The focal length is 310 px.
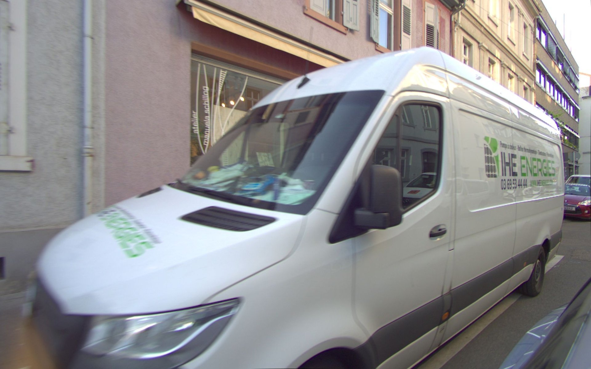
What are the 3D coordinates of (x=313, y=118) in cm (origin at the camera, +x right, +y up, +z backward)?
(14, 38, -190)

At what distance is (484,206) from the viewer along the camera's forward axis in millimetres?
2630

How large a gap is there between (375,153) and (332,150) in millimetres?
225

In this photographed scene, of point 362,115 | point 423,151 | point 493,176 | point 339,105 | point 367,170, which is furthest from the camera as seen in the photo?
point 493,176

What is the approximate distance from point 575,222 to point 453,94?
13.7m

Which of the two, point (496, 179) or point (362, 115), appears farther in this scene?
point (496, 179)

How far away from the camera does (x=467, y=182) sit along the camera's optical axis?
2407mm

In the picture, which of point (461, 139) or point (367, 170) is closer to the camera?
point (367, 170)

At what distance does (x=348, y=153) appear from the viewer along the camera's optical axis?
1563mm

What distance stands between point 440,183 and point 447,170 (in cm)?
9

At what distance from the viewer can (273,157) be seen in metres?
1.82

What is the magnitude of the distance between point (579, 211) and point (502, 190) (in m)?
13.4

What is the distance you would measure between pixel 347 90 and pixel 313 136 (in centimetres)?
44

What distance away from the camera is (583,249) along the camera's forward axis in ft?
22.6

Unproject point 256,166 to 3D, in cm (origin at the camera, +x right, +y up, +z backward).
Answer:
(-23, 10, -206)

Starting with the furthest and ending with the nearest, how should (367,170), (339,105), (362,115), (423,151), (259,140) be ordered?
1. (423,151)
2. (259,140)
3. (339,105)
4. (362,115)
5. (367,170)

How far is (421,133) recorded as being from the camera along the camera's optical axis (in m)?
2.17

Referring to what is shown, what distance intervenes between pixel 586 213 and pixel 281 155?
1552 centimetres

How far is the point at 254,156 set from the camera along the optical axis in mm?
1946

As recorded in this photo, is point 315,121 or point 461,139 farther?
point 461,139

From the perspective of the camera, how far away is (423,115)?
7.57 ft

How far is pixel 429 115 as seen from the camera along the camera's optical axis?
2.18 meters

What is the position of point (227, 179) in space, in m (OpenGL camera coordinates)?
(-0.40, 0.01, -1.90)
